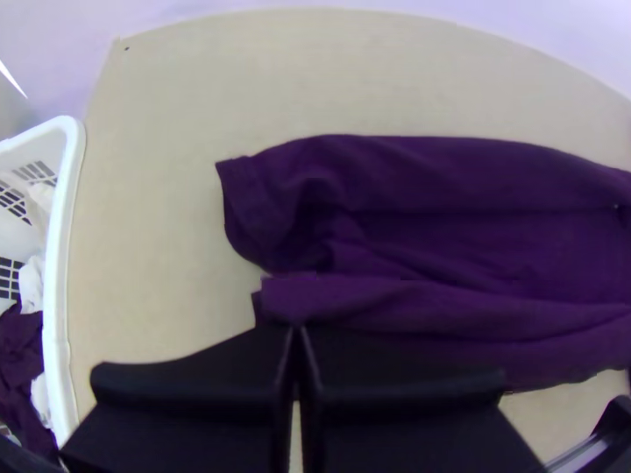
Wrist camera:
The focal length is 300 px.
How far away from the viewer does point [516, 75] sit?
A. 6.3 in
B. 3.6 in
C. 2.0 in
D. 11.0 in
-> D.
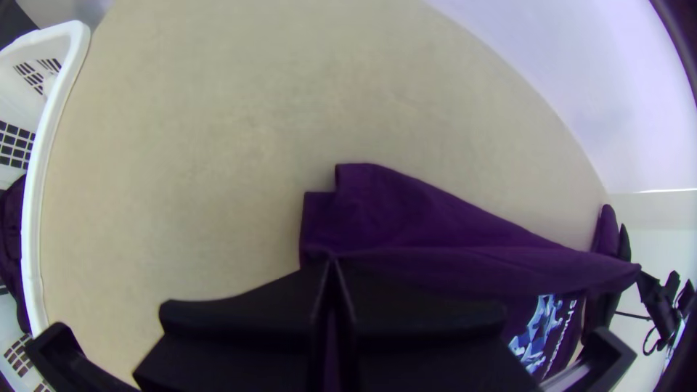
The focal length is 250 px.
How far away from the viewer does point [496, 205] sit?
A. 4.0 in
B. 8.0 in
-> B.
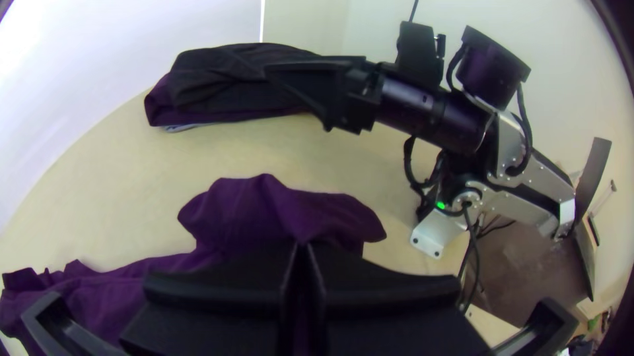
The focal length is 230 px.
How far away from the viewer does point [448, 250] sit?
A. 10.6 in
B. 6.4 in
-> A.
